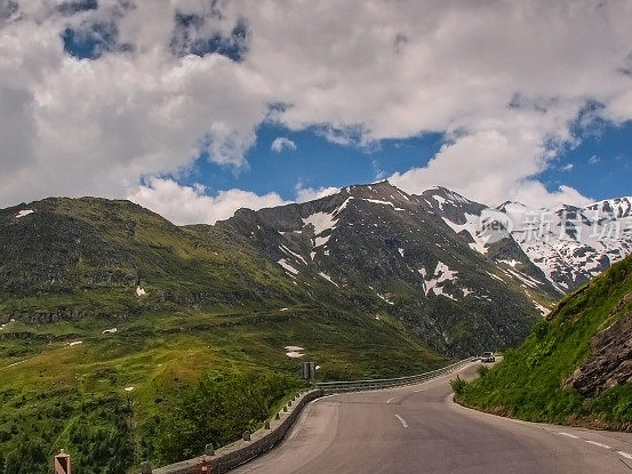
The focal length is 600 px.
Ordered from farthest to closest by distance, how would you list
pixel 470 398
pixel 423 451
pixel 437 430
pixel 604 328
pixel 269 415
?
pixel 470 398 > pixel 269 415 > pixel 604 328 > pixel 437 430 > pixel 423 451

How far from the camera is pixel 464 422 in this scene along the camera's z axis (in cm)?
2739

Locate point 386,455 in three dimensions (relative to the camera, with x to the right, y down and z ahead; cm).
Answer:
(204, 641, 1786)

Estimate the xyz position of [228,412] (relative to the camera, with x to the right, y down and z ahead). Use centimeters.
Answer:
(-503, 997, 3378)

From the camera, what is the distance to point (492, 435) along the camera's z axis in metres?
21.4

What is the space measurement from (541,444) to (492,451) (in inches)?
83.7

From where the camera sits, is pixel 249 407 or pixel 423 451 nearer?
pixel 423 451

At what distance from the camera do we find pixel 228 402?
1377 inches

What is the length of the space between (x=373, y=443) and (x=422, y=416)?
11171 mm

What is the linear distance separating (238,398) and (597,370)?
19.7m

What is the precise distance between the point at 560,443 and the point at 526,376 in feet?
58.2

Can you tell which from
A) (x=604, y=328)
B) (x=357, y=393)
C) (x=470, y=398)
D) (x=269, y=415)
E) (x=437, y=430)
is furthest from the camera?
(x=357, y=393)

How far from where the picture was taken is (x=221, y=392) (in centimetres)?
3765

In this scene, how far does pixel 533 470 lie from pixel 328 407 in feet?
79.8

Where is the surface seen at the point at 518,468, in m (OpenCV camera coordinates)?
(4.67, 5.40, 14.38)

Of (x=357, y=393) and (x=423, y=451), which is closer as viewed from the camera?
(x=423, y=451)

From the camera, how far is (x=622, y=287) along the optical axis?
107ft

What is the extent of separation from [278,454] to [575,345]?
1896 cm

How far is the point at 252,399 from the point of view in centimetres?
3733

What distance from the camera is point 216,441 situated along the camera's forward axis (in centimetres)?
3076

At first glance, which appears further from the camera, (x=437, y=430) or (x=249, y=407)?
(x=249, y=407)

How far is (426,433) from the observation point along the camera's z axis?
23.1m

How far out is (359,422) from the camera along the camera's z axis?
28541 millimetres
